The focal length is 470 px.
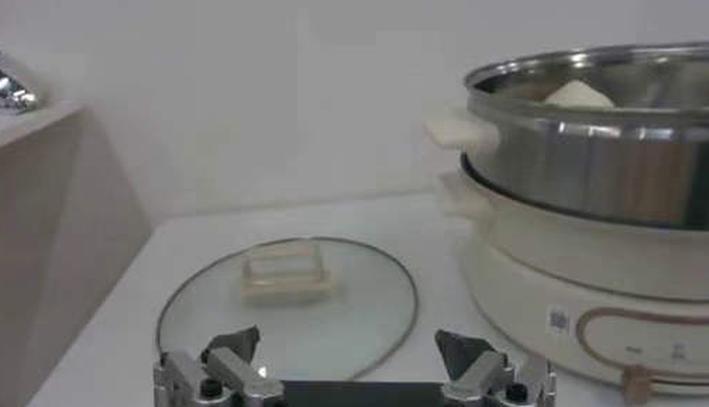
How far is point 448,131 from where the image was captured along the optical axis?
368 mm

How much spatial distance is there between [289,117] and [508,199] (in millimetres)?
413

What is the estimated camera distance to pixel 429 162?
723 mm

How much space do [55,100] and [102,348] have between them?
38.8 cm

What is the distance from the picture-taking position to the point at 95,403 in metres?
0.392

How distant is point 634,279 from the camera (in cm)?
31.6

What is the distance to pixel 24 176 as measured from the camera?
699 mm

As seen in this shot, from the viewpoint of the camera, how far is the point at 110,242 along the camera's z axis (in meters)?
0.756

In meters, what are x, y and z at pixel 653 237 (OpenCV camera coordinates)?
(0.187, 0.021, 0.296)

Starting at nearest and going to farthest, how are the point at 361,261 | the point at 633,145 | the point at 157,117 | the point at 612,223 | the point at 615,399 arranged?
1. the point at 633,145
2. the point at 612,223
3. the point at 615,399
4. the point at 361,261
5. the point at 157,117

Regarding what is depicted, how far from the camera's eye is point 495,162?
1.189ft

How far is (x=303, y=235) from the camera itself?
0.644m

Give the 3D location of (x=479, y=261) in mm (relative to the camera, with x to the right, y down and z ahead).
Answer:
(116, 54, 435)

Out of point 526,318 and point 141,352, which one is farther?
point 141,352

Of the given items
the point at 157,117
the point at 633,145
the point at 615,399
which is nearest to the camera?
the point at 633,145

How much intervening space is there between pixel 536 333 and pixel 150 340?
1.218ft

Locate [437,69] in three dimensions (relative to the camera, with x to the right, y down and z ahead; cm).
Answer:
(11.6, -18.8, 66.7)

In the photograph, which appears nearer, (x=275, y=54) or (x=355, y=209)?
(x=275, y=54)

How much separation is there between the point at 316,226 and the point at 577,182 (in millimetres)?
413

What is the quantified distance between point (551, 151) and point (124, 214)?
662 mm

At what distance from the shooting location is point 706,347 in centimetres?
31.8

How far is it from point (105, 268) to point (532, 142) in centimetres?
73.1

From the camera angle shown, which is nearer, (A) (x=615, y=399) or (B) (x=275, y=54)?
(A) (x=615, y=399)
